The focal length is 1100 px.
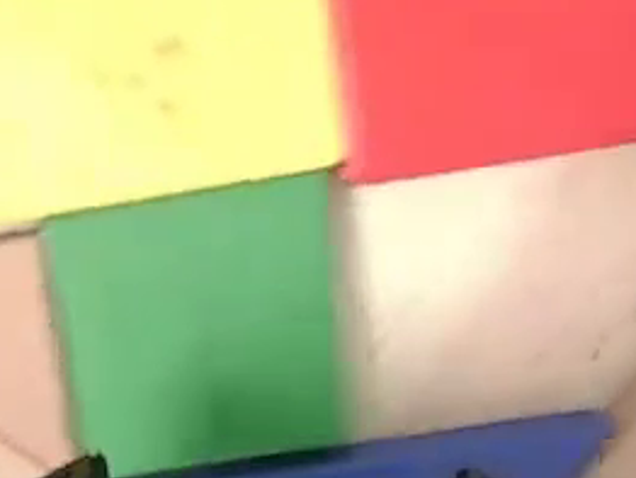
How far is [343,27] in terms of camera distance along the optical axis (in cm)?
13.9

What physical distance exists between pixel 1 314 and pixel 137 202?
0.077 ft

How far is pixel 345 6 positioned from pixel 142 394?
2.17 inches

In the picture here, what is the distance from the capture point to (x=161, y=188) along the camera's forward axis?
13.7 cm

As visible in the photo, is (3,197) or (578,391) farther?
(578,391)

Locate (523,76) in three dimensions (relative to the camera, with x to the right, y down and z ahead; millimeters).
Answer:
(25, -20, 142)

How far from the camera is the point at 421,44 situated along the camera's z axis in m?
0.140

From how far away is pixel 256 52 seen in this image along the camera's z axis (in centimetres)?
13.7

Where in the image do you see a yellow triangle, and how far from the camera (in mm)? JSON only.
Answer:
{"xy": [125, 30], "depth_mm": 135}

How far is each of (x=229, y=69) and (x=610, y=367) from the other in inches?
2.60

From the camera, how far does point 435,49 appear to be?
14.0 centimetres

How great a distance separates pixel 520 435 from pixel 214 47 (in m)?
0.065

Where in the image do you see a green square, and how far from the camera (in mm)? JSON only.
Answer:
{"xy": [200, 338], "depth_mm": 141}

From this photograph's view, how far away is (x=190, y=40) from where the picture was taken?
5.37 inches

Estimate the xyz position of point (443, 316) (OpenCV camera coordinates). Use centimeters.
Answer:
(1.7, 1.1, 15.2)

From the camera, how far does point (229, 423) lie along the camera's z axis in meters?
0.142

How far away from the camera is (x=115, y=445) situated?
14.2 cm
